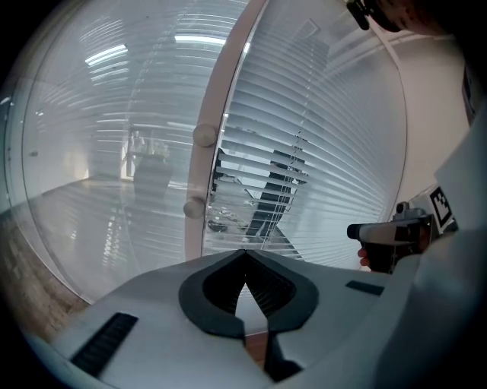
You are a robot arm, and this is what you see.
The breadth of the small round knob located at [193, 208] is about 3cm.
